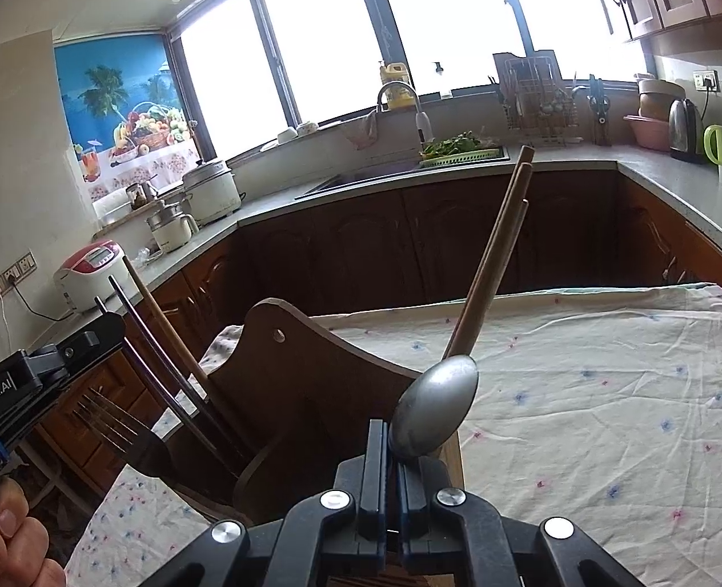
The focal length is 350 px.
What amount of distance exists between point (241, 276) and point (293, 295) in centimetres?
25.1

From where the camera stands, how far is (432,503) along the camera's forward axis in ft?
0.24

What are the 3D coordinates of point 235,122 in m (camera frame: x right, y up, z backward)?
(-0.830, 1.141, -2.014)

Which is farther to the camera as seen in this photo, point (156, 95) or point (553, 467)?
point (156, 95)

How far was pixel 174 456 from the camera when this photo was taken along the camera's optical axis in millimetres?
160

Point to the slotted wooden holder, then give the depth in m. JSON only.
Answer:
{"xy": [316, 399], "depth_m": 0.160}

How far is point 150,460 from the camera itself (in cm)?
14.7

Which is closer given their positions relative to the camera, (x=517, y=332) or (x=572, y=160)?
(x=517, y=332)

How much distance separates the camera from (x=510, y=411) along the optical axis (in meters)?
0.27

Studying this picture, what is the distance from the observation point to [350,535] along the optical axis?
0.07m

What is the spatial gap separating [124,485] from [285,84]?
209.0cm

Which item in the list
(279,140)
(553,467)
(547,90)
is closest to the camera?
(553,467)

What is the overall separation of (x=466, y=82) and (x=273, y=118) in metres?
1.14

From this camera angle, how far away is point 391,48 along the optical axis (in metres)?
1.50

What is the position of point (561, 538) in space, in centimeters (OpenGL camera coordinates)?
(4.2, -5.1, -5.2)

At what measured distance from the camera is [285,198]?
5.004 ft

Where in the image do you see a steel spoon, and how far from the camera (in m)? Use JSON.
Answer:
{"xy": [436, 405], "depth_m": 0.092}

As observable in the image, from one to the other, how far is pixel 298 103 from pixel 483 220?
1402 mm

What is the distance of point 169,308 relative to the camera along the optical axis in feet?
3.61

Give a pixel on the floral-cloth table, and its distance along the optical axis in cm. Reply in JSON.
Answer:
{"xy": [635, 414], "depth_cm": 21.8}
